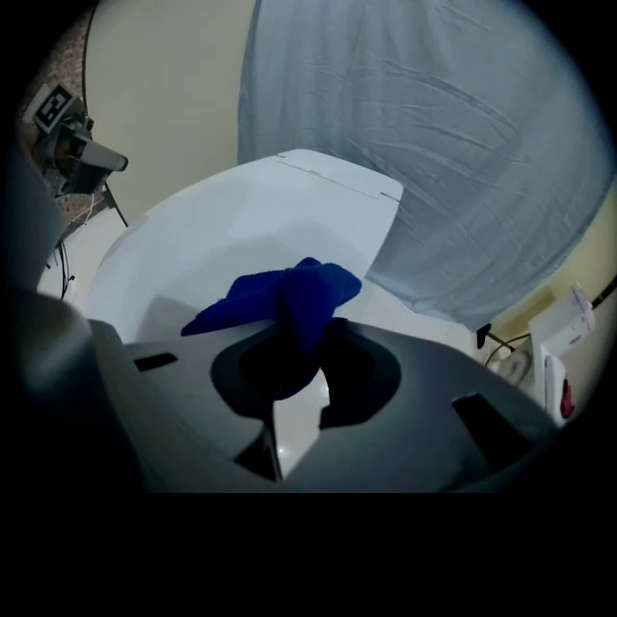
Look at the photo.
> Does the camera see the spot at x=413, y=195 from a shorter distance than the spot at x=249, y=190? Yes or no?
no
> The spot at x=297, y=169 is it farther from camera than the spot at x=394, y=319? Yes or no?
no
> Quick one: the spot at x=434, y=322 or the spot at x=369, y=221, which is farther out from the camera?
Between the spot at x=369, y=221 and the spot at x=434, y=322, the one lying at greater depth is the spot at x=434, y=322.
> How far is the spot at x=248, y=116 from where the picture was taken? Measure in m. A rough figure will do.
The spot at x=248, y=116 has a depth from the camera of 0.67 metres.
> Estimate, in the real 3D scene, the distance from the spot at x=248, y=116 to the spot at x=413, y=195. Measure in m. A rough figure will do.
Straight-line distance, the spot at x=248, y=116 to the spot at x=413, y=195: 0.99 metres.
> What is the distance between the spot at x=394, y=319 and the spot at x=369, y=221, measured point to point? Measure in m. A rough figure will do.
The 3D distance between the spot at x=394, y=319 and the spot at x=369, y=221 comes to 0.68 metres.
